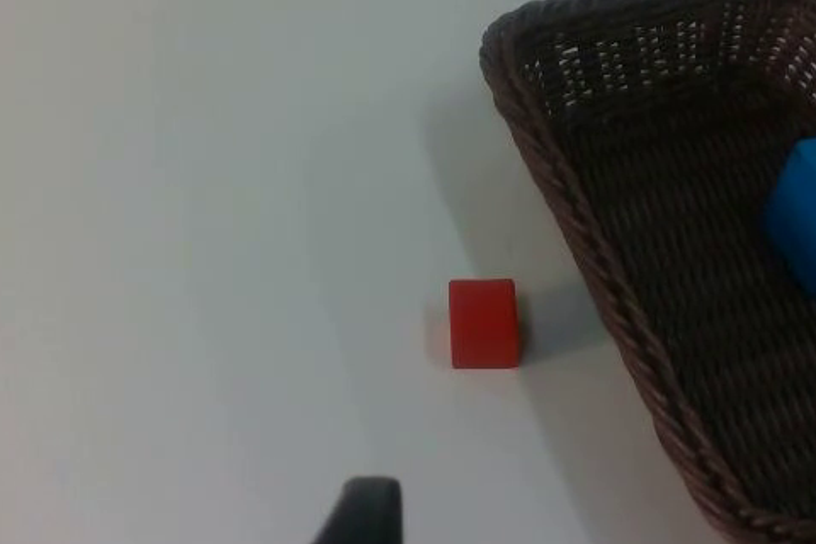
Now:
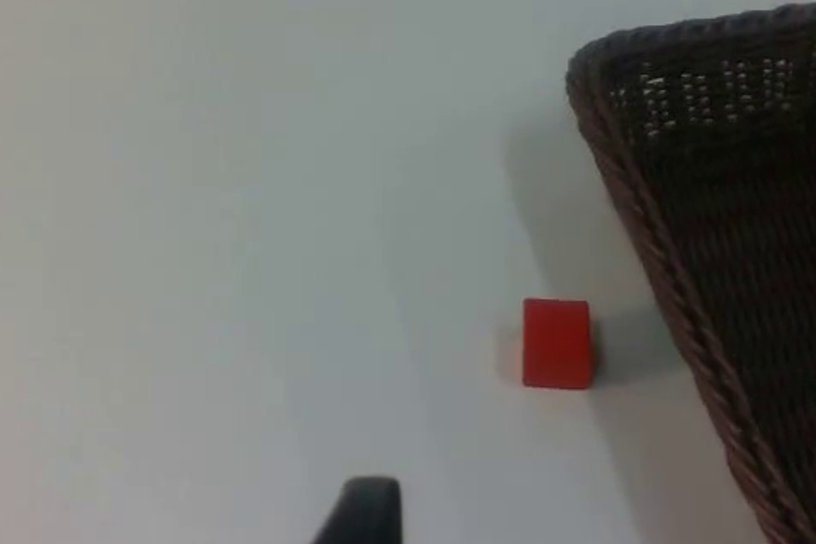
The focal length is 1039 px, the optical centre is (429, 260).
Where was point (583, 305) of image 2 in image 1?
[509, 283]
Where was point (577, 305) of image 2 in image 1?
[502, 283]
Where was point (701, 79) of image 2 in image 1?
[614, 46]
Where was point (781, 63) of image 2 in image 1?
[693, 26]
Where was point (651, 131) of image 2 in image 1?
[569, 102]
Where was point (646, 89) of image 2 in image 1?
[561, 59]
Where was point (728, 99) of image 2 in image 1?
[642, 65]
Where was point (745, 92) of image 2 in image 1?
[659, 57]
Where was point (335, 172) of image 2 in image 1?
[251, 161]
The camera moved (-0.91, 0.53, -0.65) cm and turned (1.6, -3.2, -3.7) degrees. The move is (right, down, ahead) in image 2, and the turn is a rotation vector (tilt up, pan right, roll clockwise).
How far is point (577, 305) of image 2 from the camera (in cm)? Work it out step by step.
In image 1: (502, 283)
Lens distortion: small
Corrected for the turn = (502, 283) rotated by (-1.6, 3.2, 3.7) degrees = (558, 319)
Disparity in x = 558 − 577 = -19 px
Pixels from centre = 558 − 429 = 129 px
Depth = (focal length × move right − pixels from centre × move ahead) / disparity = (1039 × (-0.91) − 129 × (-0.65)) / (-19) = (-945.49 − (-83.85)) / (-19) = -861.64 / (-19) = 45.3 cm
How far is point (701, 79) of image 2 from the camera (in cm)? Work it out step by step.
In image 1: (614, 46)
Lens distortion: small
Corrected for the turn = (614, 46) rotated by (-1.6, 3.2, 3.7) degrees = (686, 88)
Disparity in x = 686 − 701 = -15 px
Pixels from centre = 686 − 429 = 257 px
Depth = (focal length × move right − pixels from centre × move ahead) / disparity = (1039 × (-0.91) − 257 × (-0.65)) / (-15) = (-945.49 − (-167.05)) / (-15) = -778.44 / (-15) = 51.9 cm
